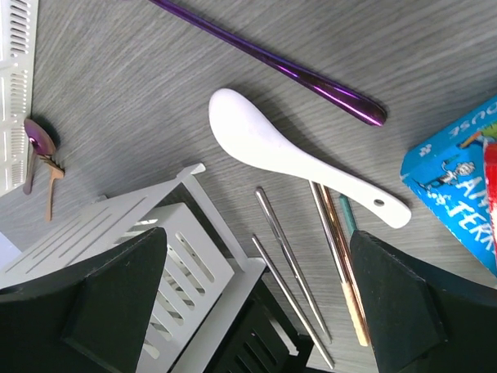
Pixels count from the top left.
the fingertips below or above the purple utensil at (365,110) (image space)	below
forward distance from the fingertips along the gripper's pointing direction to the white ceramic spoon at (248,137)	0.062 meters
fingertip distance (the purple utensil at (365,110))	0.081 meters
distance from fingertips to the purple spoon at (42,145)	0.291 meters
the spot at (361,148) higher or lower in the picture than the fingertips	higher
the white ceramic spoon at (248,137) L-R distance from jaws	0.006 meters left
